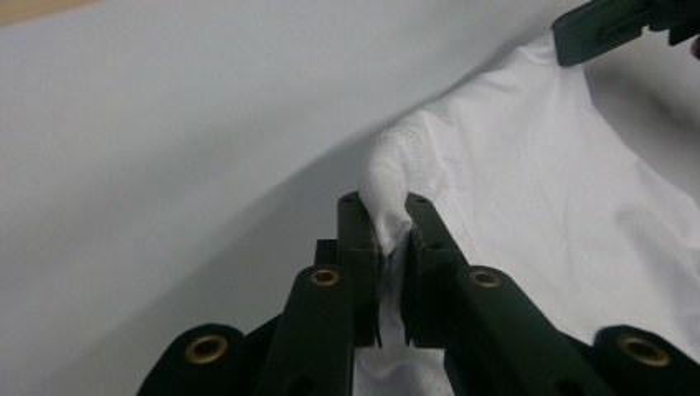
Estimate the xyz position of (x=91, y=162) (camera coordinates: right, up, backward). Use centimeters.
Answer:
(-9.6, 1.3, -13.3)

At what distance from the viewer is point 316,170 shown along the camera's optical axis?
153 millimetres

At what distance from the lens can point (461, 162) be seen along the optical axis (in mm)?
176

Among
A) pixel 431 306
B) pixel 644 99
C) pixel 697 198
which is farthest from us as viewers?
pixel 644 99

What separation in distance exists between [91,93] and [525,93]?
0.225 m

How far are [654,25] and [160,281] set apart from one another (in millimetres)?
262

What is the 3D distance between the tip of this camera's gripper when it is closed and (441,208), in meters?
0.054

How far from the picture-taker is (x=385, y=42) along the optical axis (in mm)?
207

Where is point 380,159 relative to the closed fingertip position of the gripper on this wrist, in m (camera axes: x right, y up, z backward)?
(0.000, 0.020, -0.005)

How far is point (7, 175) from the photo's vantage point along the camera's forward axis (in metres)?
0.123

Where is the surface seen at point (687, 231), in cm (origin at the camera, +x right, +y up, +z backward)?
(18.5, -1.8, -19.5)

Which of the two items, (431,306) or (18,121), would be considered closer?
(431,306)

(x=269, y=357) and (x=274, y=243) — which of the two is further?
(x=274, y=243)

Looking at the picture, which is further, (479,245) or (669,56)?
(669,56)

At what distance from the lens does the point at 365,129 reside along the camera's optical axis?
17.0 centimetres

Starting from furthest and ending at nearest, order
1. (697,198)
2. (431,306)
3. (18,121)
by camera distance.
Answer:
1. (697,198)
2. (18,121)
3. (431,306)

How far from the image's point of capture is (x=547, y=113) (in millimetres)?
216

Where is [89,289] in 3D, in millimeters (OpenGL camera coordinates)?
(-81, -28, -110)

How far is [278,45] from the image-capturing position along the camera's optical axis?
187mm

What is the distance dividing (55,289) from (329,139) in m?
0.111

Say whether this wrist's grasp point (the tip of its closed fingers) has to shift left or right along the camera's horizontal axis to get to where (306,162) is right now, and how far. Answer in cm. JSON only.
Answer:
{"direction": "left", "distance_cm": 2.8}

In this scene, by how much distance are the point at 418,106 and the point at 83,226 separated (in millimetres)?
155

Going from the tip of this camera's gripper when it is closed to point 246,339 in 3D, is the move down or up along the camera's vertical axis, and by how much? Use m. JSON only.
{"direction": "down", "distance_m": 0.018}

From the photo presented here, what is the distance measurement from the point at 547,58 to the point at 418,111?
0.110 m

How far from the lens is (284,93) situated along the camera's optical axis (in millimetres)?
171

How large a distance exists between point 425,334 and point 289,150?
9.9cm

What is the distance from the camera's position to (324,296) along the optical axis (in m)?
0.067
